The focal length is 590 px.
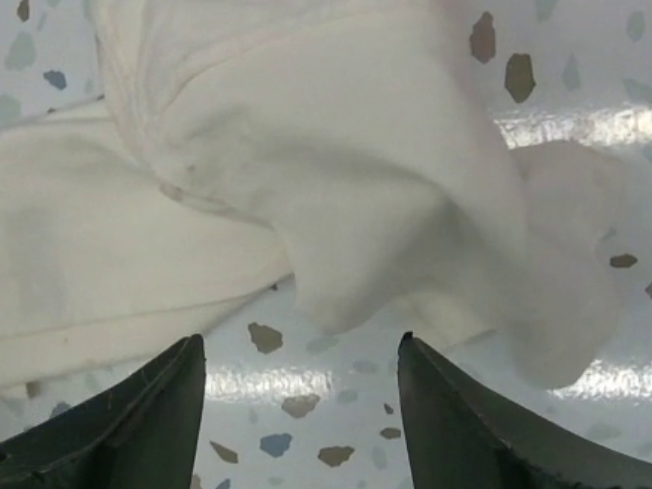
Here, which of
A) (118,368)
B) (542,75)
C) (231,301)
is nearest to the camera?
(542,75)

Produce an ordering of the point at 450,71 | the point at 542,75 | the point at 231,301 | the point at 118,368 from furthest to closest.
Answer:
the point at 118,368, the point at 231,301, the point at 542,75, the point at 450,71

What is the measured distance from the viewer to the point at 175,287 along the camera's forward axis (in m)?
0.309

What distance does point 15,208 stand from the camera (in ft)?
1.094

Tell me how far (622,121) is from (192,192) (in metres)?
0.182

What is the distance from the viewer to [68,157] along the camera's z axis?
0.322 metres

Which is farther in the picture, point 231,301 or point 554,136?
point 231,301

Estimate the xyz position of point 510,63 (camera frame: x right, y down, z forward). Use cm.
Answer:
(7.9, -7.7, 25.9)

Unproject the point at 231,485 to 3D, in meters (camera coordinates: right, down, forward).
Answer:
(-0.052, 0.130, 0.309)

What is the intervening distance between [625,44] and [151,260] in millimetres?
242

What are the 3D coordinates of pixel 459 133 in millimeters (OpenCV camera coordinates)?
(37, -30, 167)

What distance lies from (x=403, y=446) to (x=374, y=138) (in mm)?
168

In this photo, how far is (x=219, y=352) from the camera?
30.6cm

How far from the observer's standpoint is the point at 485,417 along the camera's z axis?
9.1cm

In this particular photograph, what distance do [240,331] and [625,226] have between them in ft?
0.607

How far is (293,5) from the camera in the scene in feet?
0.650

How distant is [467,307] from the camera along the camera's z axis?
0.261 m

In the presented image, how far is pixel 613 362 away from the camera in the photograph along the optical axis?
255 millimetres

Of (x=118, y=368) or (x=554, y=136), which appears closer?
(x=554, y=136)

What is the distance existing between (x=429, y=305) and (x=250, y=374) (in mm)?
100

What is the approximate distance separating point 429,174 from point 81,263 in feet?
0.754

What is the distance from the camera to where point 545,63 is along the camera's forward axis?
0.255 meters

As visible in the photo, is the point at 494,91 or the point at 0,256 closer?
the point at 494,91
